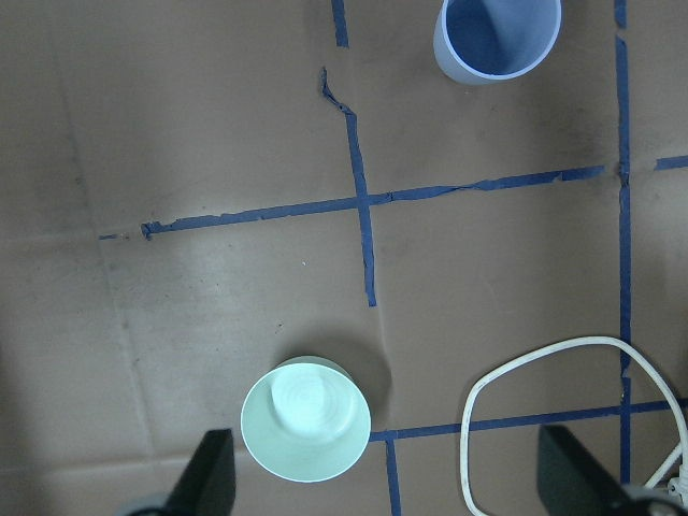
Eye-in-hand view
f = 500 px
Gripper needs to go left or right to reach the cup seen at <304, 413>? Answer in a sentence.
Relative to my fingers, the cup seen at <304, 413> is on my left.
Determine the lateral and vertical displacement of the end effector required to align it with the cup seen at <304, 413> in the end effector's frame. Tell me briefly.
You'd move 55 mm to the left and 128 mm down.
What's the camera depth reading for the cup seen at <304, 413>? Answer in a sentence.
The camera is separated from the cup seen at <304, 413> by 496 mm.
